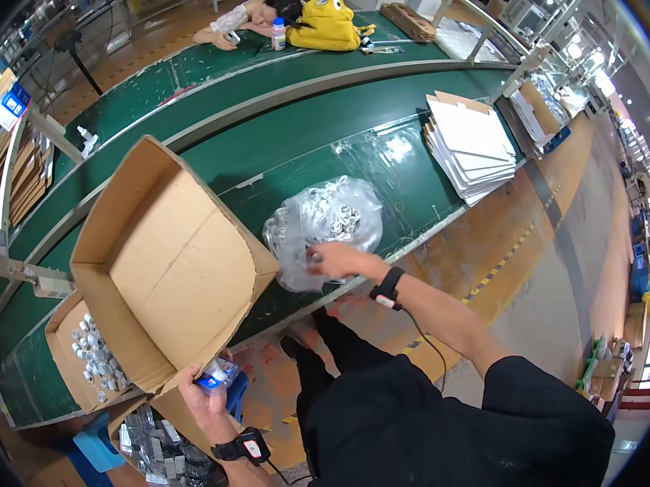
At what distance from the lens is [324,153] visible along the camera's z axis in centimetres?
75.6

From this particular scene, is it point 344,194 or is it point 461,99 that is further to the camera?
point 461,99

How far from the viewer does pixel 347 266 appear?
0.47m

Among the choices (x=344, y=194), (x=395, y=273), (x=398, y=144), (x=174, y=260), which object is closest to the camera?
(x=395, y=273)

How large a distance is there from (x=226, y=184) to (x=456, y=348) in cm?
71.3

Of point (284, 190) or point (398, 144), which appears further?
point (398, 144)

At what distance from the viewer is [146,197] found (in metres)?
0.53

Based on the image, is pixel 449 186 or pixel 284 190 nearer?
pixel 284 190

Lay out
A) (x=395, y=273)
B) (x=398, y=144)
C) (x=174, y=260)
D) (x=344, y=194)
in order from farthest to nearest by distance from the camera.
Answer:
1. (x=398, y=144)
2. (x=344, y=194)
3. (x=174, y=260)
4. (x=395, y=273)

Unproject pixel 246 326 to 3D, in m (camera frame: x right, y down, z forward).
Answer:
(-0.206, 0.219, 0.609)

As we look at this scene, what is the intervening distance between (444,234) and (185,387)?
1.74 metres

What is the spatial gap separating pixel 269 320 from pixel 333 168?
48.4 cm

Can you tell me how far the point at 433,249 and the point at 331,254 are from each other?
1324 mm

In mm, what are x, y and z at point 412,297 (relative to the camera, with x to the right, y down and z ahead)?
(151, 93, 408)

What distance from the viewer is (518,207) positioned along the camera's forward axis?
1.85 meters

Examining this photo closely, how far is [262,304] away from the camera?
2.072 feet

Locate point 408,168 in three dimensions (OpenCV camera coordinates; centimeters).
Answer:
(28.2, -25.3, 78.5)

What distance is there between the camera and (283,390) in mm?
1206

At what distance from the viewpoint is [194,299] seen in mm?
510

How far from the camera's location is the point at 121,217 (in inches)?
20.03

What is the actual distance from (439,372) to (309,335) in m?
0.92

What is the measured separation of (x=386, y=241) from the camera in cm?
72.3

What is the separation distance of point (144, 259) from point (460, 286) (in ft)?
5.87
